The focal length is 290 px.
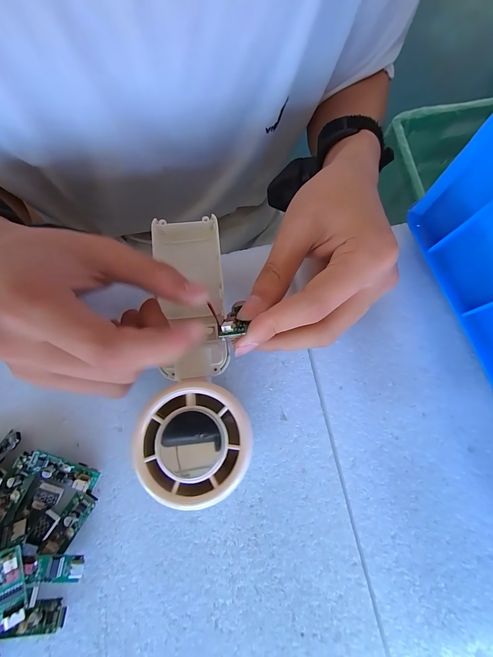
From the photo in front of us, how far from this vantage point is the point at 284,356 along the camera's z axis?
0.192m

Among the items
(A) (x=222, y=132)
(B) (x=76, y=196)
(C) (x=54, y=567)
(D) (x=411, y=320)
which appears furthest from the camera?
(B) (x=76, y=196)

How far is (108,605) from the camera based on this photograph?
0.528 ft

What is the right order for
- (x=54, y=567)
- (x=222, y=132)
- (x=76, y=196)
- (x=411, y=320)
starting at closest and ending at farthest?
(x=54, y=567)
(x=411, y=320)
(x=222, y=132)
(x=76, y=196)

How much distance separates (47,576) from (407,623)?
200mm

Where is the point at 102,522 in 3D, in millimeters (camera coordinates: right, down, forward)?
(-86, 115, 169)

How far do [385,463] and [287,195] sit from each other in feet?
0.710

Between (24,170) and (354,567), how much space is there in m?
0.370

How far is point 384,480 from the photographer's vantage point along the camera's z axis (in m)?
0.176

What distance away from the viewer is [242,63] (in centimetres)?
18.4

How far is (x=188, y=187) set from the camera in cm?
27.0

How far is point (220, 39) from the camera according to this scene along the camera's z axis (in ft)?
0.548

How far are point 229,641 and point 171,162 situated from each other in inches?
12.70

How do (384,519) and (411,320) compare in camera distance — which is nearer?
(384,519)

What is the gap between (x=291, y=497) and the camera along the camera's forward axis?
0.566 feet

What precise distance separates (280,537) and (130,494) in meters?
0.093

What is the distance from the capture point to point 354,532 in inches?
6.60

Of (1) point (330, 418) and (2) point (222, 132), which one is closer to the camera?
(1) point (330, 418)

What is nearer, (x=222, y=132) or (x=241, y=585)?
(x=241, y=585)

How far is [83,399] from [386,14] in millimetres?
354

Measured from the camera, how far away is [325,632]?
15.7cm

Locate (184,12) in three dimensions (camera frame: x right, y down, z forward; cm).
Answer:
(-3.3, -16.7, 15.1)

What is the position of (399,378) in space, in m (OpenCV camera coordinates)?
(0.102, 0.034, 0.191)
